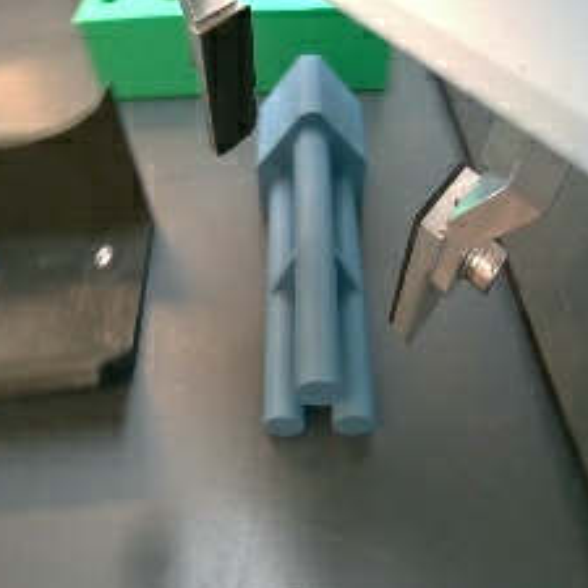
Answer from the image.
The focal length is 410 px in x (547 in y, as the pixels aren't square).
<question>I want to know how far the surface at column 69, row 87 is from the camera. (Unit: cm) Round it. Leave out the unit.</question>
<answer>34</answer>
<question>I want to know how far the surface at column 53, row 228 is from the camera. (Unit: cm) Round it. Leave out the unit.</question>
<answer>25</answer>
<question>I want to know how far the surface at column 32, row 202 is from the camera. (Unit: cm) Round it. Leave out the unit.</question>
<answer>24</answer>
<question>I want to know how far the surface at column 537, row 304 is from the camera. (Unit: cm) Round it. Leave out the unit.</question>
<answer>20</answer>
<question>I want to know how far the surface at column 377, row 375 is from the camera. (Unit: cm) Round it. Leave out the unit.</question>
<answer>20</answer>
